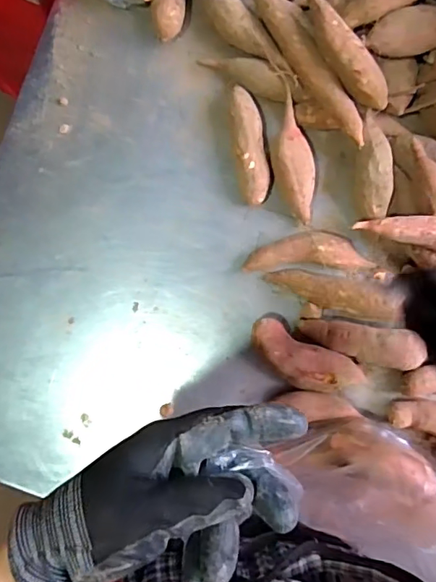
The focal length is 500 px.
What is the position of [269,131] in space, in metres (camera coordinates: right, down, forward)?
(0.054, -0.168, 0.523)

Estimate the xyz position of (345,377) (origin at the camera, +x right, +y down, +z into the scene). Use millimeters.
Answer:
(122, 81, 478)

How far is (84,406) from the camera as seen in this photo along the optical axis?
1.726 feet

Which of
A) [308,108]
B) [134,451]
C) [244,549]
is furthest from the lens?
[308,108]

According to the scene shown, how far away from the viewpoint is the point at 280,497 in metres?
0.277

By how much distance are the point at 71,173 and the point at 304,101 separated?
252 millimetres

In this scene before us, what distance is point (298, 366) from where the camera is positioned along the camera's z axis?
471 mm

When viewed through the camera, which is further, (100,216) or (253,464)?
(100,216)

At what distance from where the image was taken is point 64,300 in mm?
531

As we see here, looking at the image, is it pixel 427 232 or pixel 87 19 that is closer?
pixel 427 232

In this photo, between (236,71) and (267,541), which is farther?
(236,71)

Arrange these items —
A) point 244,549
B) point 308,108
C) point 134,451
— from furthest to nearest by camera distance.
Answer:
point 308,108
point 244,549
point 134,451

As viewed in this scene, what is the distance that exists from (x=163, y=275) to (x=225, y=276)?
2.53 inches

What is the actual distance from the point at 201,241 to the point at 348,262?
5.92 inches

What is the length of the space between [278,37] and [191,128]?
0.123m

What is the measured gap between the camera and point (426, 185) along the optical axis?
0.462 m

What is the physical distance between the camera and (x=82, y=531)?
25.7 centimetres

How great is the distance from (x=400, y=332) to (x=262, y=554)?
0.232 metres

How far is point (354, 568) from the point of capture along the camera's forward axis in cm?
40.1

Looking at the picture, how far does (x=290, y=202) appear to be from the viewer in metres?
0.492

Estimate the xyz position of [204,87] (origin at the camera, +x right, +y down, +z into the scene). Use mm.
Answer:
(-14, -215, 525)

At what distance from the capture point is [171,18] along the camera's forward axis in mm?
502

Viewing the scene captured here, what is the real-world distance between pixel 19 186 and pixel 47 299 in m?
0.124
